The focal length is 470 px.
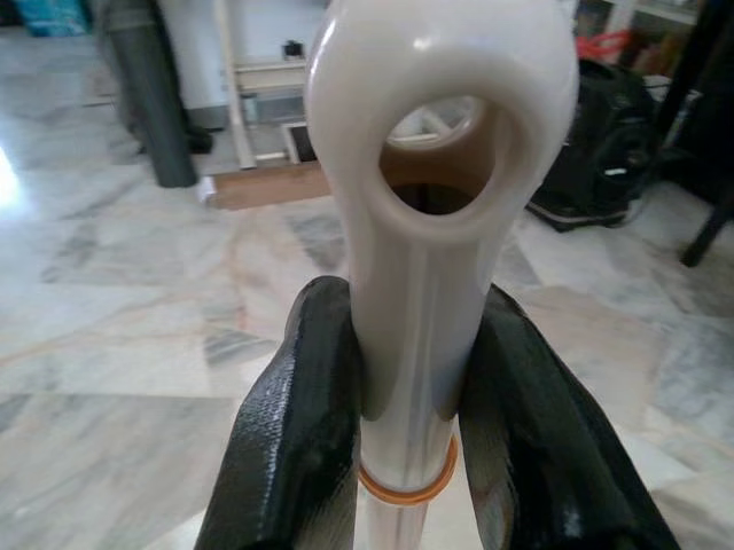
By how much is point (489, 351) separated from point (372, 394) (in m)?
0.022

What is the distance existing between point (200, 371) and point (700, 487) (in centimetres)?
94.5

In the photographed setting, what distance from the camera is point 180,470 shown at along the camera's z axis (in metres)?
0.803

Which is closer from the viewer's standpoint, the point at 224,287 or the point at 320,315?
the point at 320,315

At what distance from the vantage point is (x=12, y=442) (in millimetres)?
831

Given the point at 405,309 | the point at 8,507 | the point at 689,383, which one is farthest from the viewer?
the point at 689,383

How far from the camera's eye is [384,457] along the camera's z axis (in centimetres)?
9.9

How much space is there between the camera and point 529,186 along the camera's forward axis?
63 mm

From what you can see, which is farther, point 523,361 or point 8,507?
point 8,507

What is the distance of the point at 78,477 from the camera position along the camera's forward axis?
0.795 m

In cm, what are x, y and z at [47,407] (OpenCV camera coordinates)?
(-61.6, 25.0, 87.4)

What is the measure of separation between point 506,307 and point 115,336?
108.9 cm

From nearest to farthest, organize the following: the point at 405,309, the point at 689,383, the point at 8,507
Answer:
the point at 405,309, the point at 8,507, the point at 689,383

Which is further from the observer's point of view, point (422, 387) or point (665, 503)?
point (665, 503)

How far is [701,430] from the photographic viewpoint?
2.930 feet

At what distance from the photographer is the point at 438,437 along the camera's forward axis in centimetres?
8.9

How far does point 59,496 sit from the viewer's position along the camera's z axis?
77.7 cm

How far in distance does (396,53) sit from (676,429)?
1.060 metres

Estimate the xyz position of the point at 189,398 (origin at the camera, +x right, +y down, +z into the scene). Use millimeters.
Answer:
(-355, 238, 896)

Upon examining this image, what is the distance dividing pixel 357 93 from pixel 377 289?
26 mm

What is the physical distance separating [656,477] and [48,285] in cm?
134.2

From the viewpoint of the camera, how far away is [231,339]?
1.003 metres

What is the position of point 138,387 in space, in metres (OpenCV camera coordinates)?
(-0.462, 0.221, 0.908)
